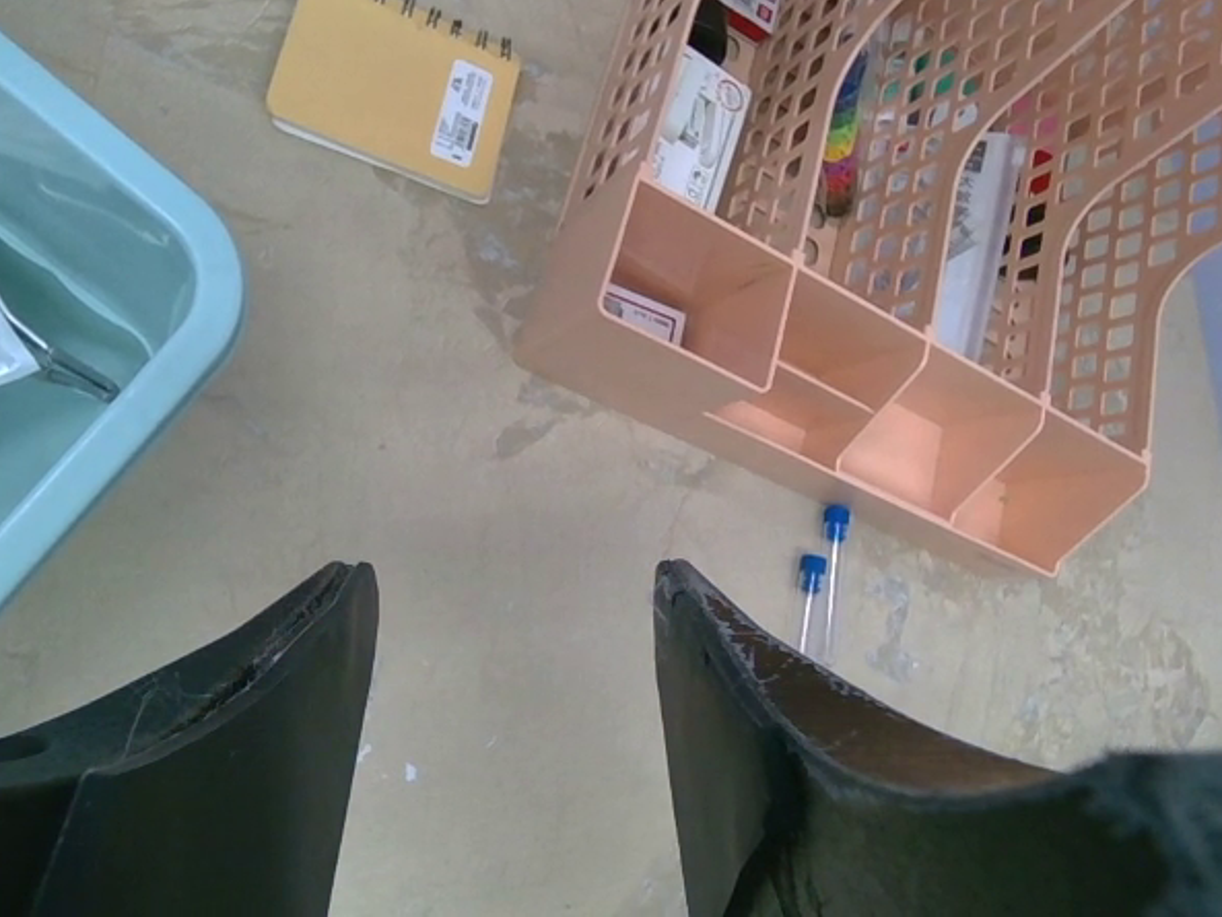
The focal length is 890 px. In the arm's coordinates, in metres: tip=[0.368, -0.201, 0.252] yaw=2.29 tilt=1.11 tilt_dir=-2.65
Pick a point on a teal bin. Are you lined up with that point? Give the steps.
Teal bin: pixel (106, 248)
Spot straight below the gripper: (294, 613)
Offset right in the picture ≈ -0.077 m
Offset up in the picture ≈ 0.105 m
Picture right, in the arm's axes = (cos(yaw), sin(yaw)) = (cos(2.29), sin(2.29)) = (-0.659, 0.752)
Picture up, in the arm's axes = (-sin(yaw), cos(yaw)) = (-0.752, -0.659)
Move = offset right × picture right + offset up × picture up = -0.077 × (-0.659, 0.752) + 0.105 × (-0.752, -0.659) = (-0.028, -0.127) m
Target = tip + move = (0.368, -0.201) + (-0.028, -0.127) = (0.340, -0.328) m
Length of the move = √((-0.028)² + (-0.127)²) = 0.130 m
Lined up (within 0.02 m)? 0.130 ≥ 0.02, so no
